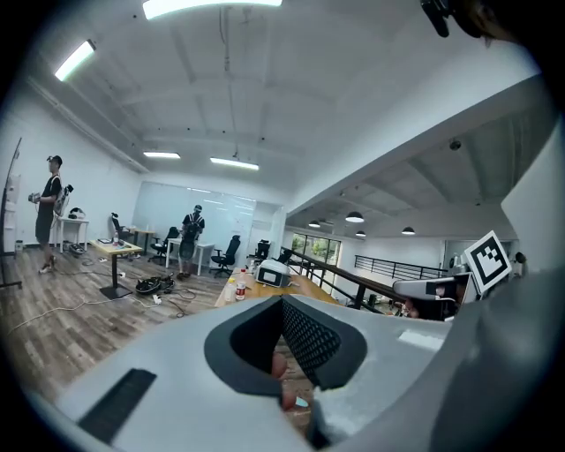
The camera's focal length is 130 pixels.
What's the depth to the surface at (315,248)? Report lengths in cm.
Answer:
It's 737.7 centimetres away.
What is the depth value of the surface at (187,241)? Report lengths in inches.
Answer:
Maybe 103.2 inches.
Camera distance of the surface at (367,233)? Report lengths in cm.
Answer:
Roughly 685.8 centimetres.
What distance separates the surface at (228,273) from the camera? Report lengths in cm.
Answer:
The surface at (228,273) sits about 356.8 centimetres away.
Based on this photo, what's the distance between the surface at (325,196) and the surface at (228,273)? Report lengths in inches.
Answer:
I get 127.2 inches.
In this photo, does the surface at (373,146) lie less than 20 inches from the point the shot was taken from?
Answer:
No
